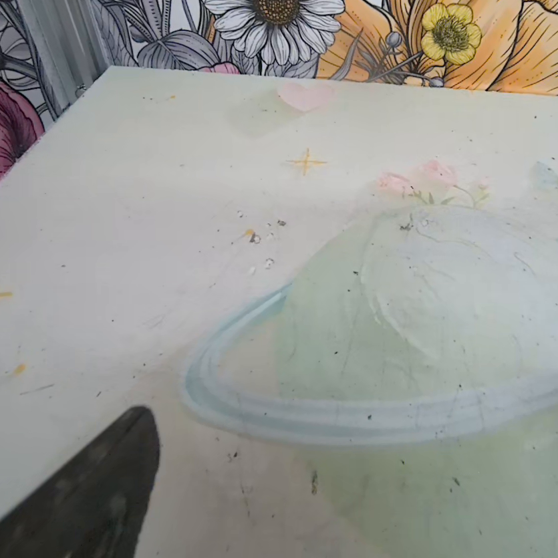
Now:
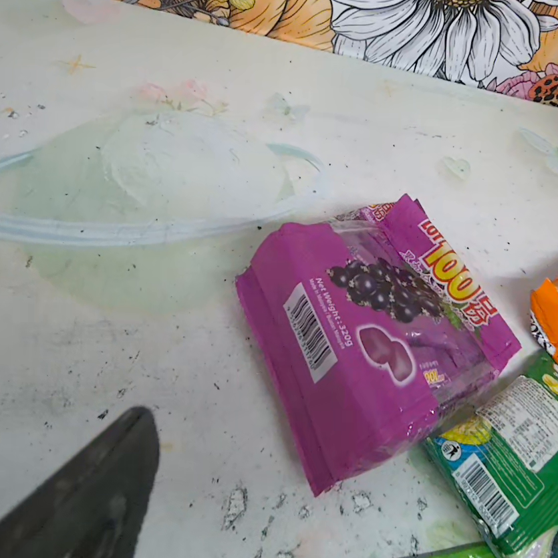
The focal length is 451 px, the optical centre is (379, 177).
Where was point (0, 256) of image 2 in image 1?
[276, 474]
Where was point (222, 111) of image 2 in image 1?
[482, 197]
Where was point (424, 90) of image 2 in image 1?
out of view
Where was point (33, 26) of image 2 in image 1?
[255, 124]
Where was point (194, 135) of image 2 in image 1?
[464, 239]
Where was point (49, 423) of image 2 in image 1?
out of view
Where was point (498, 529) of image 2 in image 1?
out of view
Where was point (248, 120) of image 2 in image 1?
[519, 206]
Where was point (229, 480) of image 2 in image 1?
out of view
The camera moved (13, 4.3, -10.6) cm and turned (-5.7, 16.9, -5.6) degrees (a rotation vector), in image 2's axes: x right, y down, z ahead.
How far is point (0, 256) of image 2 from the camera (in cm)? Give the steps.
Match in image 1: (276, 474)
Lens distortion: small, but non-square pixels can throw off triangulation
Depth ≈ 28.0 cm
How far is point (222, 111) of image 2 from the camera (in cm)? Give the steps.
Match in image 1: (482, 197)
Lens distortion: small
Without the rotation = (482, 197) rotated by (5.7, -16.9, 5.6) degrees = (347, 155)
Disparity in x = 347 - 222 = 125 px
Pixels from centre = 347 - 379 = -32 px
Depth = (focal length × move right - pixels from centre × move ahead) / disparity = (451 × 13 - (-32) × (-10.6)) / 125 = (5863 - 339.2) / 125 = 5523.8 / 125 = 44.2 cm
